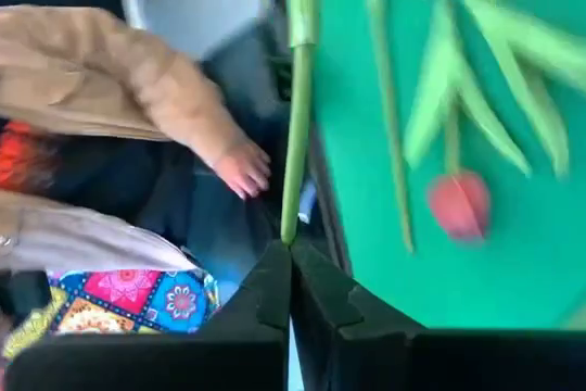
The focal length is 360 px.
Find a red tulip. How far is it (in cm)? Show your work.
Pixel: (459, 196)
Opposite edges: (459, 174), (459, 239)
Size in pixels = 239 - 174 = 65 px
Actual size ≈ 4.4 cm
Depth = focal length × actual size / size in pixels = 360 × 4.4 / 65 = 24.4 cm
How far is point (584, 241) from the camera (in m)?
0.202
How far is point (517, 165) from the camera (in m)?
0.220
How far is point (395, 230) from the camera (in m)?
0.290
